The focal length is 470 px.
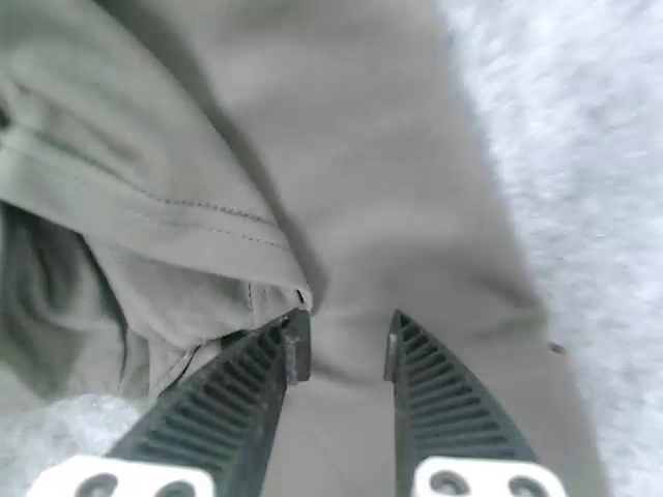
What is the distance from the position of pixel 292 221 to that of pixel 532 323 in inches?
3.85

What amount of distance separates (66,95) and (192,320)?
0.075 metres

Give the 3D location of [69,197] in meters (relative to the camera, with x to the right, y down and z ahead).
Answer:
(-0.079, -0.015, 0.136)

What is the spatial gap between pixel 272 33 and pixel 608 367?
0.184 metres

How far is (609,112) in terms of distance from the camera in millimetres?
159

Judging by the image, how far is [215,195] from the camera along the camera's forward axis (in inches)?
5.66

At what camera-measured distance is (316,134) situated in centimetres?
14.5

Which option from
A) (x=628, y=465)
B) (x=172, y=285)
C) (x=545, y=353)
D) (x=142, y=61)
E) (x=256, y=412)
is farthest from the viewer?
(x=628, y=465)

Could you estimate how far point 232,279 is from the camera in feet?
0.510

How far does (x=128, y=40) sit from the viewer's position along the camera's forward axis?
131 millimetres

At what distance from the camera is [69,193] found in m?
0.136

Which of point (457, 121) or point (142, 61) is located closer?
point (142, 61)

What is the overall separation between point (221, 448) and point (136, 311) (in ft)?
0.284

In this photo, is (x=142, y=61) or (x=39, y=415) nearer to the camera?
(x=142, y=61)

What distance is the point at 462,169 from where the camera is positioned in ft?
0.517

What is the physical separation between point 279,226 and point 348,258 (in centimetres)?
2.6

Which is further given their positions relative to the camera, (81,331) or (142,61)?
(81,331)

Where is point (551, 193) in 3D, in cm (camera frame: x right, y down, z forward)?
(7.6, -2.0, 16.9)

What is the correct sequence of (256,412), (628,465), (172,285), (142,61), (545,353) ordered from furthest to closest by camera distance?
(628,465) → (545,353) → (172,285) → (142,61) → (256,412)

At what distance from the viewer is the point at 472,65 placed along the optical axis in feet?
0.494

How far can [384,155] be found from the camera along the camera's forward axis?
149mm

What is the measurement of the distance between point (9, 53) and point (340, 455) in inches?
6.84

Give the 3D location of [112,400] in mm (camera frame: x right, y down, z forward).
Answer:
(-90, 60, 185)
